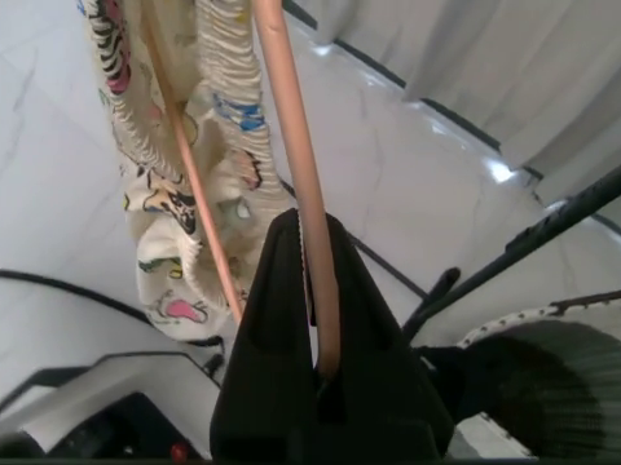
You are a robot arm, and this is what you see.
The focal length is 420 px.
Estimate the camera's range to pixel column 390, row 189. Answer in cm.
133.4 cm
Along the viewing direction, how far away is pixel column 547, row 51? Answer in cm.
120.7 cm
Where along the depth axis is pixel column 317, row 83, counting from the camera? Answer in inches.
58.5 in
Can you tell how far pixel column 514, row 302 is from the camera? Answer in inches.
48.4 in
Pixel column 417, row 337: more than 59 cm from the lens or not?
yes
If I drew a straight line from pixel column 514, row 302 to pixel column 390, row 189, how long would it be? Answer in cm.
47.9 cm
